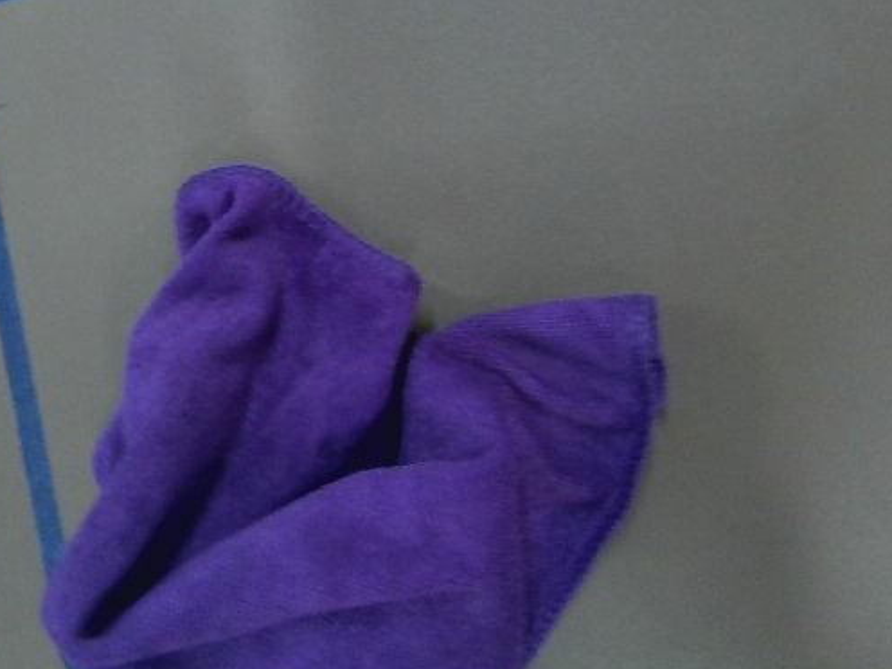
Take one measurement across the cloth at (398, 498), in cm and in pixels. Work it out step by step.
True size ≈ 13.7 cm
Edge pixels: (120, 406), (589, 562)
Size in the image = √((589 - 120)² + (562 - 406)²) = 494 px
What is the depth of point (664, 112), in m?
0.229
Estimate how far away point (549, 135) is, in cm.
23.6
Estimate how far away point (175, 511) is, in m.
0.211
